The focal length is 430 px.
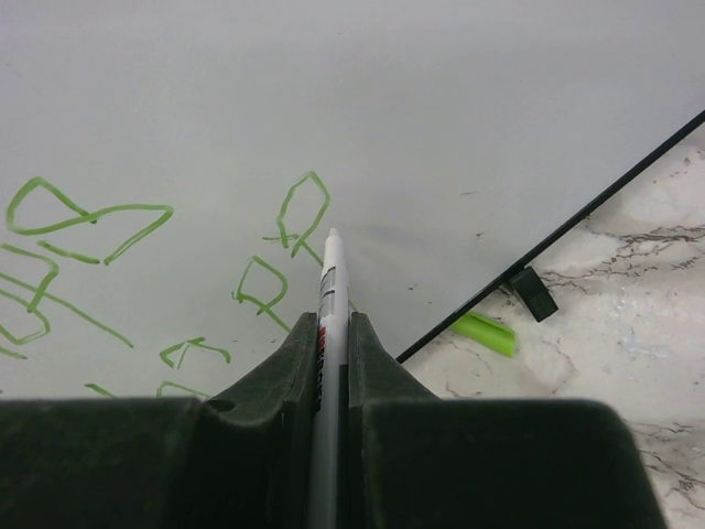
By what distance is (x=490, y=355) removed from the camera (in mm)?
246

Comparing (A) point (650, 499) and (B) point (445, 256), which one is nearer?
(A) point (650, 499)

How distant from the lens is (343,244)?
0.178 meters

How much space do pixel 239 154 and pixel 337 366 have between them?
95mm

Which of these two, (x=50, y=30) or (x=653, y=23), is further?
(x=653, y=23)

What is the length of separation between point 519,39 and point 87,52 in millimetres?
156

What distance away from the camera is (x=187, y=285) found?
0.187 metres

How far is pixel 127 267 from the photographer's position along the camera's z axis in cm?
17.6

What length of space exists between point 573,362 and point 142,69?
23.8cm

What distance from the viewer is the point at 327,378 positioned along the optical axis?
0.337 feet

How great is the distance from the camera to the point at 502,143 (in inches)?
7.46

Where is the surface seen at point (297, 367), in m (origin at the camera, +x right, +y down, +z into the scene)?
(-0.013, 0.022, 0.096)

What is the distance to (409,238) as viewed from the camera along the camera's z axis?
20.2 centimetres

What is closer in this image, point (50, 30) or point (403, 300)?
point (50, 30)

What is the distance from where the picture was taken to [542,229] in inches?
8.61

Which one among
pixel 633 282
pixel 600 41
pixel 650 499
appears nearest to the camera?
pixel 650 499

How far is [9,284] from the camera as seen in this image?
167mm

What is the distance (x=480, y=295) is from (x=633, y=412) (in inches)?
3.81

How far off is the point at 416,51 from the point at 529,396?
0.606 feet

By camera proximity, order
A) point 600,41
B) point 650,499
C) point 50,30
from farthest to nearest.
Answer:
point 600,41, point 50,30, point 650,499

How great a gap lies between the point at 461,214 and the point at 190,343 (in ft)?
0.462

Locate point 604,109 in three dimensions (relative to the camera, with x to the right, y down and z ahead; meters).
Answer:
(0.113, -0.071, 0.194)

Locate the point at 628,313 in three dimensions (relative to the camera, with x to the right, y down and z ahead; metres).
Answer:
(0.143, 0.024, 0.224)
